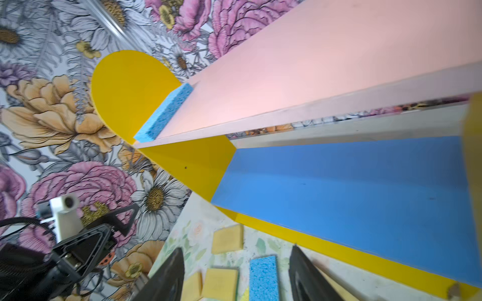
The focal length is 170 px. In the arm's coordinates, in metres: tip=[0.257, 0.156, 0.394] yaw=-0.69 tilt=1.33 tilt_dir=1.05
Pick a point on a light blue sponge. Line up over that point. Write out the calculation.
Light blue sponge: at (263, 273)
Going straight down, the gripper lands: below the picture
Error right in the picture ≈ -0.164 m
Error up in the picture ≈ 0.093 m
Picture right, in the arm's axes = (cos(yaw), sin(yaw)) = (cos(-0.69), sin(-0.69)) = (0.771, -0.637)
Picture up, in the arm's axes = (-sin(yaw), cos(yaw)) = (0.637, 0.771)
Move = error right * picture right + error up * picture up = -0.164 * (0.771, -0.637) + 0.093 * (0.637, 0.771) = (-0.067, 0.176) m
Target = tip + move = (0.257, 0.156) + (-0.067, 0.176) = (0.190, 0.332) m
Length of the move = sqrt((-0.067)^2 + 0.176^2) = 0.188 m
Lined up already (within 0.02 m)? 0.188 >= 0.02, so no
